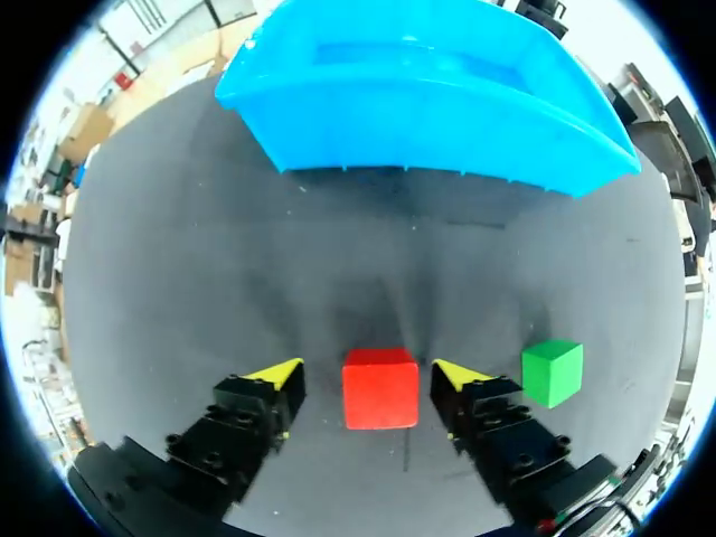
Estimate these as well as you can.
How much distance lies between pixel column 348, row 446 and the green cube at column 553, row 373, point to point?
About 11.8 centimetres.
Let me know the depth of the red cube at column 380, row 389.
The camera is 8.4 centimetres from the red cube at column 380, row 389.
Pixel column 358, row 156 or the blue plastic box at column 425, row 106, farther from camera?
It's pixel column 358, row 156.
